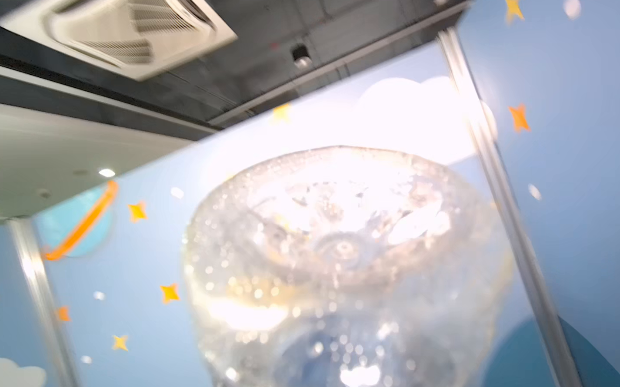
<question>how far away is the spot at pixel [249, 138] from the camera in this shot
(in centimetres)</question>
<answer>71.8 cm</answer>
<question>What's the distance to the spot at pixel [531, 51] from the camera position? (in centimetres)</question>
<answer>38.7 cm</answer>
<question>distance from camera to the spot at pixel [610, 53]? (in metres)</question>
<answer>0.280 m</answer>
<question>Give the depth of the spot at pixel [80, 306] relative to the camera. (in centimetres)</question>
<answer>83.0 cm</answer>
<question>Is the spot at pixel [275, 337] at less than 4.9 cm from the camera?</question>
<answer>no</answer>
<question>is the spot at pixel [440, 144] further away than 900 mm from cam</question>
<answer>no</answer>
